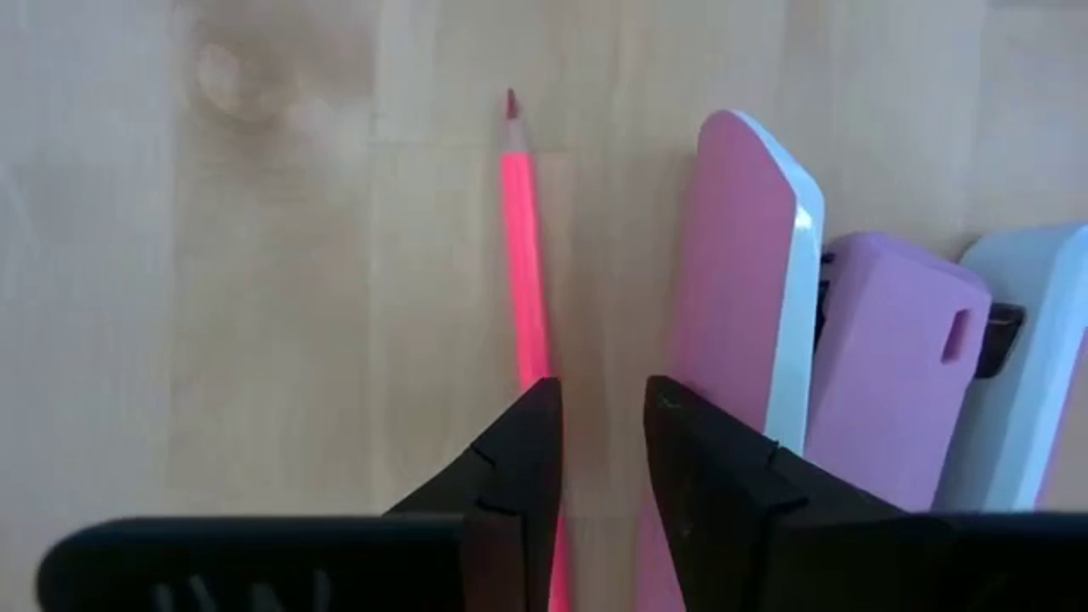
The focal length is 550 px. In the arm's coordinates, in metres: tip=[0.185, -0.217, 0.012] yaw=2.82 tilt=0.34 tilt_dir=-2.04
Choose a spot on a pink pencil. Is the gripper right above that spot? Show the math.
Pink pencil: at (519, 189)
Going straight down, the gripper lands at: (586, 391)
Gap right in the image ≈ -0.016 m
Gap up in the image ≈ 0.047 m
Image right, in the arm's axes = (cos(yaw), sin(yaw)) = (cos(2.82), sin(2.82)) = (-0.949, 0.316)
Image up, in the arm's axes = (-sin(yaw), cos(yaw)) = (-0.316, -0.949)
Move = gap right × image right + gap up × image up = -0.016 × (-0.949, 0.316) + 0.047 × (-0.316, -0.949) = (0.000, -0.050) m
New position = tip + move = (0.185, -0.217) + (0.000, -0.050) = (0.185, -0.267) m
Distance to move = √(0.000² + (-0.050)²) = 0.050 m
Lined up (within 0.02 m)? 0.050 ≥ 0.02, so no
